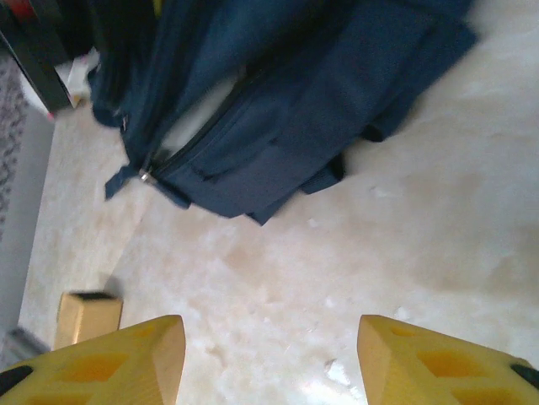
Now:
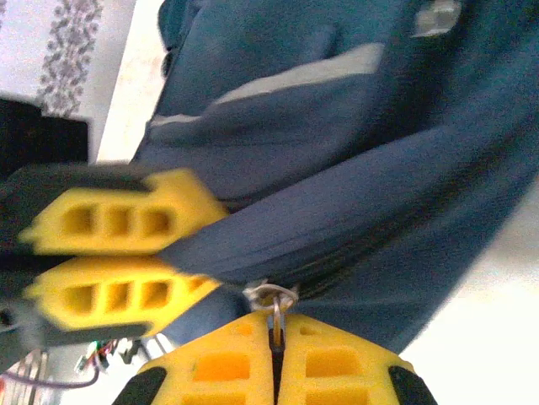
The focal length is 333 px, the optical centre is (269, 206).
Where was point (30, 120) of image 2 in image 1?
moved
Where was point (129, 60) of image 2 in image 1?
[51, 181]
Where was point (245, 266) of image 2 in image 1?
moved
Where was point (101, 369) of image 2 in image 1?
out of view
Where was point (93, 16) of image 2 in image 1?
[12, 151]
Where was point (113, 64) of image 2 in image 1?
[36, 189]
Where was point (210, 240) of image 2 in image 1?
moved
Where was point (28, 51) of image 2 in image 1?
out of view
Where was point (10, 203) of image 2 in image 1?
out of view
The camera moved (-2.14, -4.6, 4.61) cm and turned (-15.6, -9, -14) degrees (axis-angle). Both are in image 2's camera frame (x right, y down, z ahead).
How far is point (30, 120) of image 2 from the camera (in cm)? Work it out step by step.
Match in image 1: it moved, so can't triangulate
Depth ~ 12.3 cm
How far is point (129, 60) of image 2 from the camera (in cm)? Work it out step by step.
Match in image 1: (51, 181)
Lens distortion: small
With the camera's turn undone = (51, 181) rotated by (15.6, 9, 14) degrees = (129, 46)
Shift in y = 46 - 60 = -14 px
Pixels from centre = 46 - 206 = -160 px
Depth = (focal length * move down - pixels from centre * move ahead) / shift = (333 * (-4.6) - (-160) * 4.61) / (-14) = (-1531.8 - (-737.6)) / (-14) = -794.2 / (-14) = 56.7 cm
